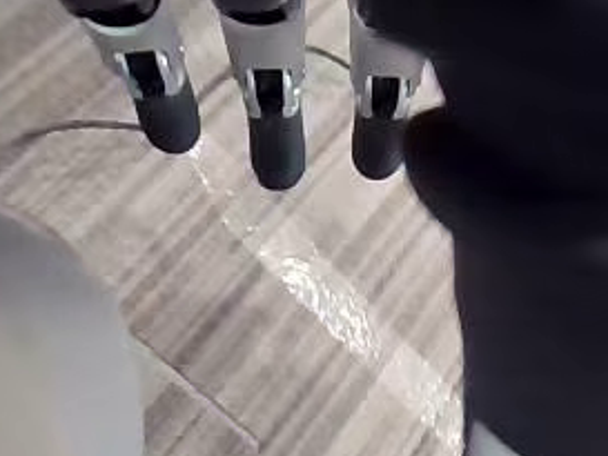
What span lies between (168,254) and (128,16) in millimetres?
453

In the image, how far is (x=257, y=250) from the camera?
0.613 meters

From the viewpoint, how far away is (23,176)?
1.818 ft

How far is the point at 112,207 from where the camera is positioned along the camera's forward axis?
57.3 cm

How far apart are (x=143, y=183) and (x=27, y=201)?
0.090m

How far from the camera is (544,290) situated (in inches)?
2.34

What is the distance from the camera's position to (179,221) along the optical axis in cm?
59.1

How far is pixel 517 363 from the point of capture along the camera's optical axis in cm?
6.6

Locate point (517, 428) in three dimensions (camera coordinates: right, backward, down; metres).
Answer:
(0.023, -0.069, 0.021)

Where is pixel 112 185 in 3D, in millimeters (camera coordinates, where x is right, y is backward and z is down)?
(-158, -576, -34)

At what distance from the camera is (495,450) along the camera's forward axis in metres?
0.072

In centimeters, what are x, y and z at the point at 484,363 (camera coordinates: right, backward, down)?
(2.0, -7.1, 1.5)

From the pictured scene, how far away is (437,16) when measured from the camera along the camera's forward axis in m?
0.061

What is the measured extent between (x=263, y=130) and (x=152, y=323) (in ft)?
1.344

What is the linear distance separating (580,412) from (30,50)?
23.20 inches

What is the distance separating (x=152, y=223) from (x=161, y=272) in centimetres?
4.2

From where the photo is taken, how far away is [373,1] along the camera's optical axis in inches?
2.74
